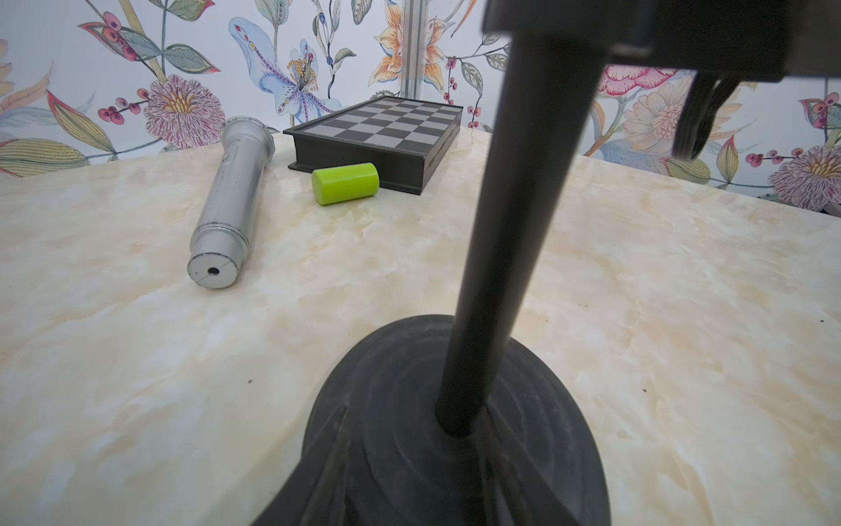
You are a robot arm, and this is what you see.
Q: How big is the green cylinder along its longest side?
A: around 6.0 centimetres
Q: Roughly how far is the chessboard @ (398, 134) from the green cylinder @ (343, 183) in the actual scene?
A: around 12.2 centimetres
Q: Who is nearer to the camera, the green cylinder or the chessboard?
A: the green cylinder
